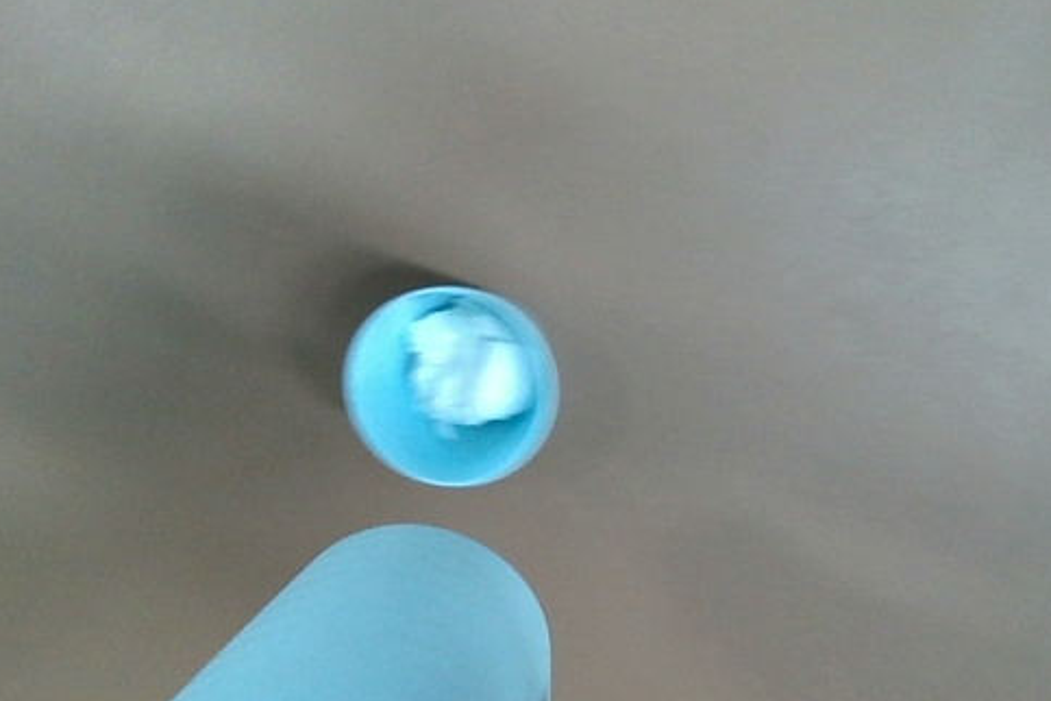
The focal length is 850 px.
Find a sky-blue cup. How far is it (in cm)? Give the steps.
Position in the image: (477, 453)
Endpoints: (342, 386), (558, 386)
Size in pixels = 558 − 342 = 216 px
Real size ≈ 9.3 cm
Distance = focal length × real size ÷ size in pixels = 850 × 9.3 ÷ 216 = 36.6 cm
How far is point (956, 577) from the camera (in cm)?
41.4
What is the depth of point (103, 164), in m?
0.382
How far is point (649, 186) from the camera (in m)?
0.372
